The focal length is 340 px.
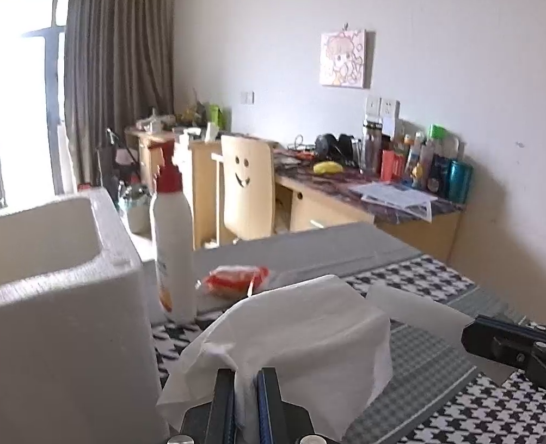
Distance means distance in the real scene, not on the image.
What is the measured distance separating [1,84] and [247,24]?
103.39 inches

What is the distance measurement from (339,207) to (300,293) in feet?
2.514

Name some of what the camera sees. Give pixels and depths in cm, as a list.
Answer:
- red packet [237, 279]: 41.0 cm
- tall white bottle [173, 245]: 32.2 cm
- white tissue [308, 348]: 13.2 cm
- white foam box [25, 327]: 11.8 cm

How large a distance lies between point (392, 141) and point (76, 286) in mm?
1337

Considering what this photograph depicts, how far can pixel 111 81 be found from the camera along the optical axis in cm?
307.0

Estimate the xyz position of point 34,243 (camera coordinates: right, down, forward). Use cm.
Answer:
(-20.5, 0.9, 23.8)

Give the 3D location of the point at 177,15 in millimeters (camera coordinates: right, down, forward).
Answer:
(-943, -2317, 3062)

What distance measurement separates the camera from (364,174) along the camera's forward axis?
1.244 m

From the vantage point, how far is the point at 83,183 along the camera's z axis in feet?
10.283

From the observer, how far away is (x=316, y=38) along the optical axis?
1.621 meters

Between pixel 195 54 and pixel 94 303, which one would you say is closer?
pixel 94 303

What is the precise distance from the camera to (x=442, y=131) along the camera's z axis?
1.153 metres

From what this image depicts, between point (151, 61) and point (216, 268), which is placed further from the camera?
point (151, 61)

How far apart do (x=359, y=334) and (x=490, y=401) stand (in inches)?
10.09

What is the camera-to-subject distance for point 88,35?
2.745m

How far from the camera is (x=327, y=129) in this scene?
66.59 inches

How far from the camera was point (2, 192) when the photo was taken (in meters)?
2.757

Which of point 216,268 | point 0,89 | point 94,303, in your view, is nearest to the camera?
point 94,303
